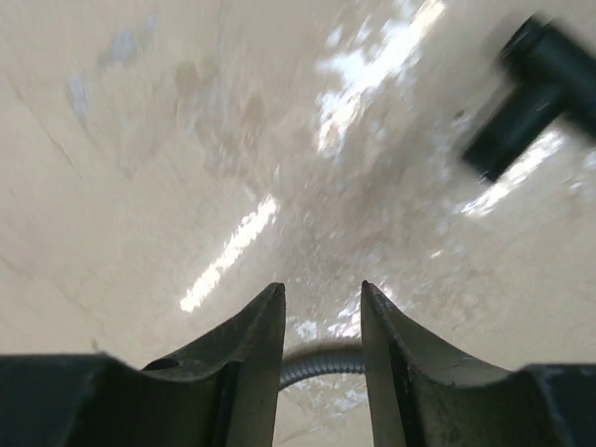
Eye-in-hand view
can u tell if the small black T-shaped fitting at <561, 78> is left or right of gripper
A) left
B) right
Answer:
B
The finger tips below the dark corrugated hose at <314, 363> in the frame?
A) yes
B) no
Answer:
B
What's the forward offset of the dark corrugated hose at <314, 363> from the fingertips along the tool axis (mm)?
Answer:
10 mm.
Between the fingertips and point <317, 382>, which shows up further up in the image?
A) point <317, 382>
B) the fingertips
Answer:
B
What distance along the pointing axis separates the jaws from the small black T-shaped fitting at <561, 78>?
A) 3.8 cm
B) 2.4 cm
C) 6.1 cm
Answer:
C
